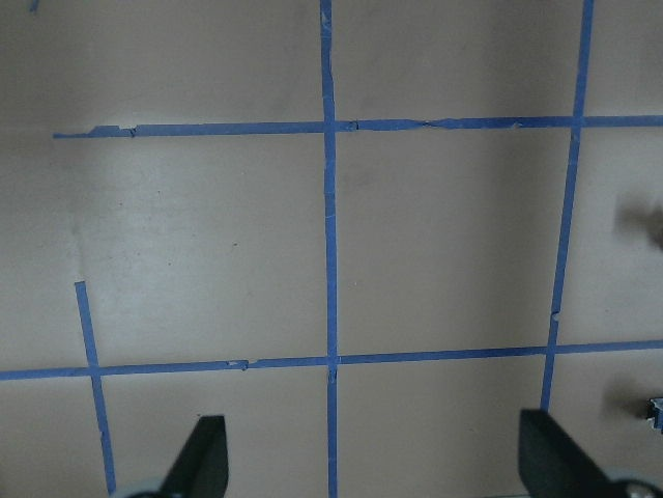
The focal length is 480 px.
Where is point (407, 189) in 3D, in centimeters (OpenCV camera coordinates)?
(7.2, -5.8, 46.7)

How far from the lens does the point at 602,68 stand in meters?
0.449

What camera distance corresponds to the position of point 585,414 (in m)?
0.545

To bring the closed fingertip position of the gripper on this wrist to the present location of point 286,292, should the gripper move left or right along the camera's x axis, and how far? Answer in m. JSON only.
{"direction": "left", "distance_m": 0.059}

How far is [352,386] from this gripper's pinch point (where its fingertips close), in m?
0.369

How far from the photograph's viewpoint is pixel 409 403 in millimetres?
528

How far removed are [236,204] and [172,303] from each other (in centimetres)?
12.0

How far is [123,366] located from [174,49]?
12.39 inches

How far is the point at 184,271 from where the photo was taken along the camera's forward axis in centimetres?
47.4

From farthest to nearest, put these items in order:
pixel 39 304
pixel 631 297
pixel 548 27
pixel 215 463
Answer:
pixel 631 297
pixel 39 304
pixel 548 27
pixel 215 463

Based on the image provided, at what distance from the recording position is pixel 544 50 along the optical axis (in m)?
0.442

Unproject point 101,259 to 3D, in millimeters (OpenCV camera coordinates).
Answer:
(-225, 10, 466)

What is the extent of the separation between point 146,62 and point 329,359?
13.16 inches

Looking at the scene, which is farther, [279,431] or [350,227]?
[279,431]

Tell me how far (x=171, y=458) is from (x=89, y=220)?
270mm

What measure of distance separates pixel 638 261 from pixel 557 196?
0.118 metres

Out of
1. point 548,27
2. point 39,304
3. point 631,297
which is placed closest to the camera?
point 548,27

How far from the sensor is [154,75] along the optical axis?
0.427m

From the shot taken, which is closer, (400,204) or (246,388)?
(400,204)

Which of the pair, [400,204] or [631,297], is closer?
[400,204]

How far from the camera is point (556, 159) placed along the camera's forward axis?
46.9 centimetres

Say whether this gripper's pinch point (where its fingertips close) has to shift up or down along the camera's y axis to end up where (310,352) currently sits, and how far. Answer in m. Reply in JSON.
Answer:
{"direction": "down", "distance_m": 0.050}

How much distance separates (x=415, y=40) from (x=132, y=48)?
0.251 m

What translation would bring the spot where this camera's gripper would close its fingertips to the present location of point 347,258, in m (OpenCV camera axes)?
(0.002, -0.048, 0.321)

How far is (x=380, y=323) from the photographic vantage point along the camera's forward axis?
0.501 m

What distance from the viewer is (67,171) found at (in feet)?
1.455

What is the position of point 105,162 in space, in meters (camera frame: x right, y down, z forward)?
(-0.210, -0.080, 0.443)
